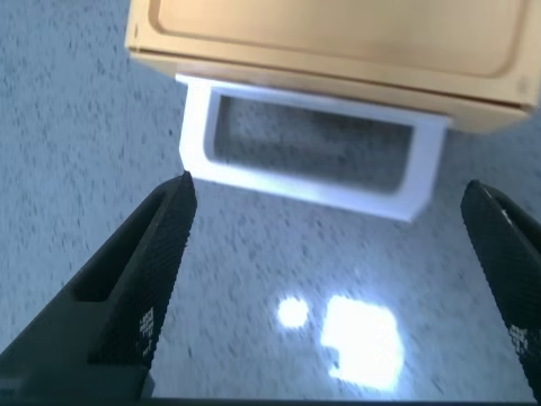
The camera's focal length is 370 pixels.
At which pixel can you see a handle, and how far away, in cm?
(x=309, y=147), 24.1 cm
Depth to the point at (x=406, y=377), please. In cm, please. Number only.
23.3
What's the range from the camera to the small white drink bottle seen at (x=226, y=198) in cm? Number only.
no small white drink bottle visible
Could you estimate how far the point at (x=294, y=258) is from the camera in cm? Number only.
24.8
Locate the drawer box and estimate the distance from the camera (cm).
(x=336, y=33), 16.0 cm
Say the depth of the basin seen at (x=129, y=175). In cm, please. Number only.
not in view
